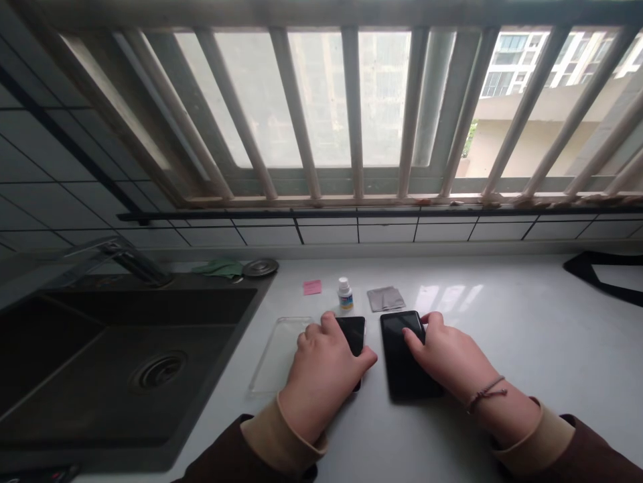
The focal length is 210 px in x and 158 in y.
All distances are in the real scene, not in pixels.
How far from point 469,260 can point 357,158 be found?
0.444m

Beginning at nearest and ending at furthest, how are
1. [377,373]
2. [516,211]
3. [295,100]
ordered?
[377,373] < [295,100] < [516,211]

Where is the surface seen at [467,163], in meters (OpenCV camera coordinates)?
(1.818, -1.311, 2.379)

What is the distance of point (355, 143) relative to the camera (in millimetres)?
404

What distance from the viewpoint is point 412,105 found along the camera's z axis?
0.340 metres

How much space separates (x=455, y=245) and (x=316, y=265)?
388mm

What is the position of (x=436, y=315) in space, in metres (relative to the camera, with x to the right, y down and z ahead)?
(0.198, 0.172, 0.336)

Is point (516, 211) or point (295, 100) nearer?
point (295, 100)

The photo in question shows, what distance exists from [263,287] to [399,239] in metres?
0.374

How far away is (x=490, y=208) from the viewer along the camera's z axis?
0.434 meters

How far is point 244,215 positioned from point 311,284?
0.885ft

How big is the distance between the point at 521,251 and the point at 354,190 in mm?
506

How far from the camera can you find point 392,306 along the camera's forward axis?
0.431 m

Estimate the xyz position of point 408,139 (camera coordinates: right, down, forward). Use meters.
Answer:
(0.165, -0.259, 0.383)

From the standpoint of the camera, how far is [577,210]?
0.399m

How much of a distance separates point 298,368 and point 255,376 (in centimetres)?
12.2

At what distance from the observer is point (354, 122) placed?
38.2 centimetres

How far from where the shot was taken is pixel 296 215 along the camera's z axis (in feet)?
1.770

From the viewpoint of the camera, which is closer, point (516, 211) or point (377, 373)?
point (377, 373)

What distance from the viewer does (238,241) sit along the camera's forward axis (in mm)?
642

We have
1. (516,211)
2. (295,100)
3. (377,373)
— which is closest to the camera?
(377,373)

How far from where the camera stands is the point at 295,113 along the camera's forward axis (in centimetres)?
39.7
